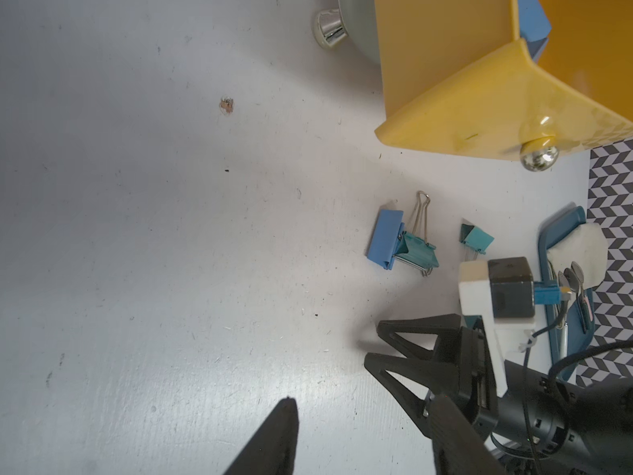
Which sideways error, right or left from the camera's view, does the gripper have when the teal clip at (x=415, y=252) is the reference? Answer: left
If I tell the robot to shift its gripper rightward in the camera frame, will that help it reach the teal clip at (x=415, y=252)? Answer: yes
